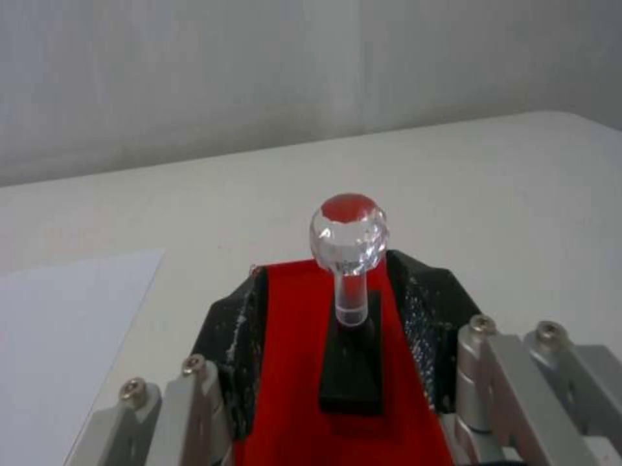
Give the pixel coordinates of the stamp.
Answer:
(349,305)

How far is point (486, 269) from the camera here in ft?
0.729

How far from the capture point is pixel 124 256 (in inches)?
10.93

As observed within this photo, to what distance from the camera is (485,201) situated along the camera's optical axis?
0.287 metres

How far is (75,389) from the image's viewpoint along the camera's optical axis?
180mm

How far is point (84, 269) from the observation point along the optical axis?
0.268 m

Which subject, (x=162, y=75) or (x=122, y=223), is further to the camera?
(x=162, y=75)

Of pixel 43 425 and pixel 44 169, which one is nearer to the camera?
pixel 43 425

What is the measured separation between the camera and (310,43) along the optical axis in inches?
15.52

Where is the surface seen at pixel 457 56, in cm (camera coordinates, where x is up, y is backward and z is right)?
(17.4, -40.5, 18.9)

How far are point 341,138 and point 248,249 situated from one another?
22.5cm

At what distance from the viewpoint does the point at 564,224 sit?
25.2cm

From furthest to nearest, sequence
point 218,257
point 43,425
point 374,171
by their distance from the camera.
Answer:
point 374,171 > point 218,257 > point 43,425

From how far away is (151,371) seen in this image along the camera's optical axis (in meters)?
0.186

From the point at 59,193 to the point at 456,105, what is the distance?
0.533 meters

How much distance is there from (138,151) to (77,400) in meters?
0.331

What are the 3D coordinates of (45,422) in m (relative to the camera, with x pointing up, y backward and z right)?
(-0.076, -0.167, -0.143)

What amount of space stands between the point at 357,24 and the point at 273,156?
16.2 centimetres
